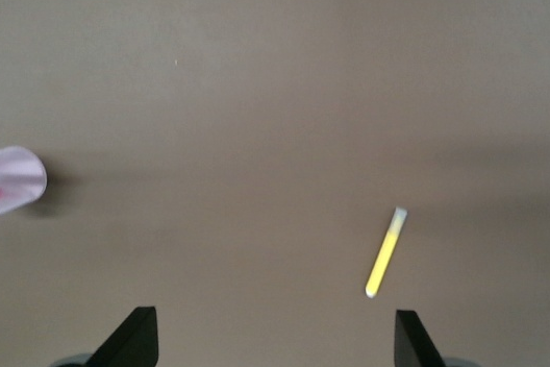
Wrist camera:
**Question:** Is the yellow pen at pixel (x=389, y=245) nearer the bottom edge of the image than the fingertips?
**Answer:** no

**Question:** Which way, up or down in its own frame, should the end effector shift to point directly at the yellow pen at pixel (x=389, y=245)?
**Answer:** down

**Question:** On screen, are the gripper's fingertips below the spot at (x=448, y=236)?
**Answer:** yes

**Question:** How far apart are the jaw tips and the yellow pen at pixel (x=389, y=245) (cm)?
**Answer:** 41.0 centimetres

